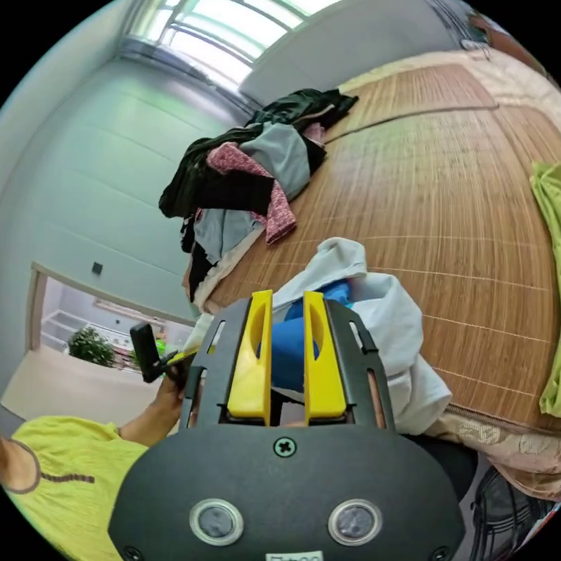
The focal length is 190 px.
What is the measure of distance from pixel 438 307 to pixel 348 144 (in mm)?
661

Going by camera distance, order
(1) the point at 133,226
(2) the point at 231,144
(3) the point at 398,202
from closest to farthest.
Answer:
(3) the point at 398,202 < (2) the point at 231,144 < (1) the point at 133,226

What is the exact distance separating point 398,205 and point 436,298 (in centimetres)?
22.8

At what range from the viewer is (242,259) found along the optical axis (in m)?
0.836

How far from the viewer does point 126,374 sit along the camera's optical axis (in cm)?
194.5

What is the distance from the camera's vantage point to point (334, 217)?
19.87 inches

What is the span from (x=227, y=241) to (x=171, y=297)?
1.645 metres

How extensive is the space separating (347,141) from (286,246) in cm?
49.0

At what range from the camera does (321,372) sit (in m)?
0.068

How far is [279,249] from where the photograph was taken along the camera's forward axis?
0.649m

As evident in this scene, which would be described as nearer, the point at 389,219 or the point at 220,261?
the point at 389,219

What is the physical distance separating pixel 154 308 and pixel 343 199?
7.534ft

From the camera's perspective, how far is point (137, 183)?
170.7 cm

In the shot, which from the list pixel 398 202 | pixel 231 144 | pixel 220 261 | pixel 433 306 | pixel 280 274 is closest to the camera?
pixel 433 306

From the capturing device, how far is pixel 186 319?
7.309ft

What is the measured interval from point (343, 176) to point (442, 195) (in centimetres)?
33.1

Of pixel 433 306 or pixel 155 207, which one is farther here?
pixel 155 207

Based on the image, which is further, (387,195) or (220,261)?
(220,261)

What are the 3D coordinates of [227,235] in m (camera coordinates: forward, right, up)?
(0.896, -0.253, 0.219)

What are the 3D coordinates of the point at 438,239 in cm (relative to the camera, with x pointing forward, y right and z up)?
(27.2, 27.9, 8.1)

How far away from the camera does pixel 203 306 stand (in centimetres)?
103.3

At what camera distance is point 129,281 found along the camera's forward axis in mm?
1791

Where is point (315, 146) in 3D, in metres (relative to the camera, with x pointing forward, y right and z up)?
(0.671, 0.133, 0.542)
